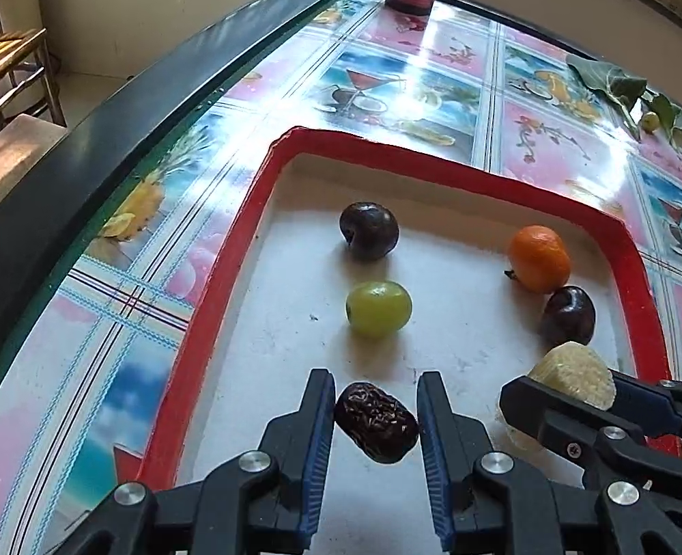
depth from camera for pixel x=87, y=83 about 56.9 in
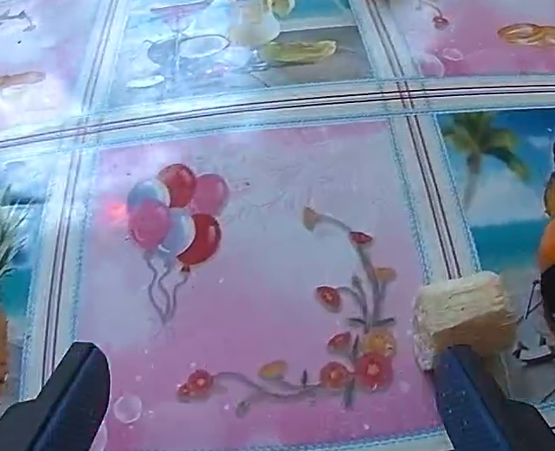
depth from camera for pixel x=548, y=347 about 6.4 in
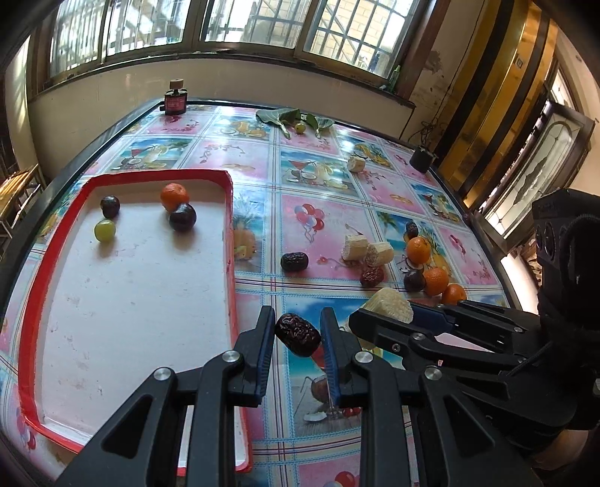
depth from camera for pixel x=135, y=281 about 6.7 in
